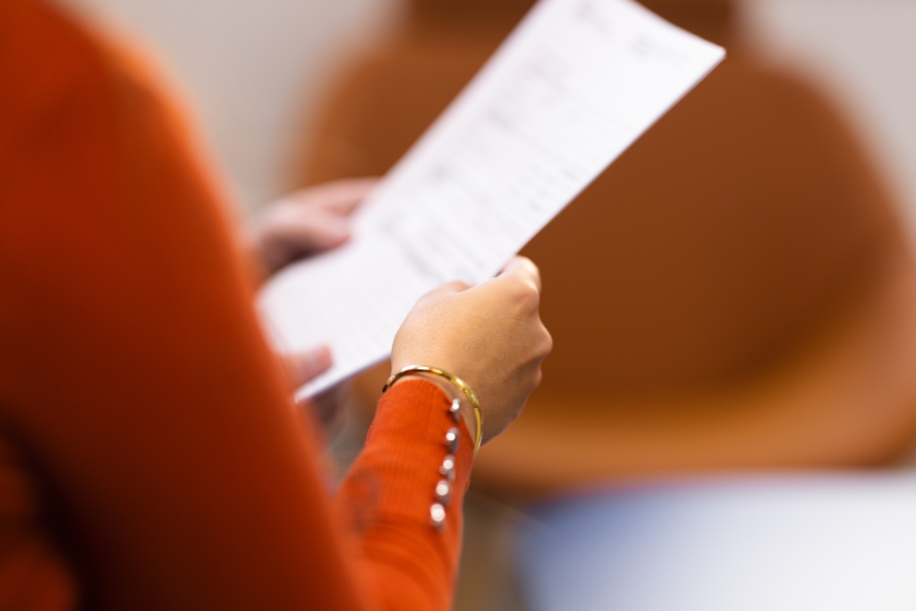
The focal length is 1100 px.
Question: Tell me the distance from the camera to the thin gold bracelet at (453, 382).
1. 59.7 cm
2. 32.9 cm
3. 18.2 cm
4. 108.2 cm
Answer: 1

